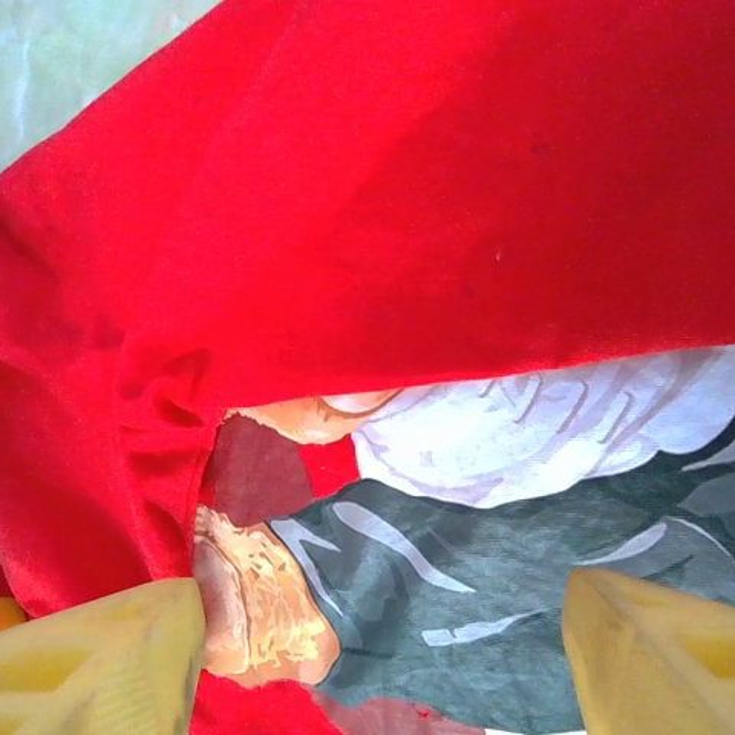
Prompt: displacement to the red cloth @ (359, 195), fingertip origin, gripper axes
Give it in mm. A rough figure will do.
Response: 5 millimeters to the left, 48 millimeters up and 88 millimeters forward in the gripper frame.

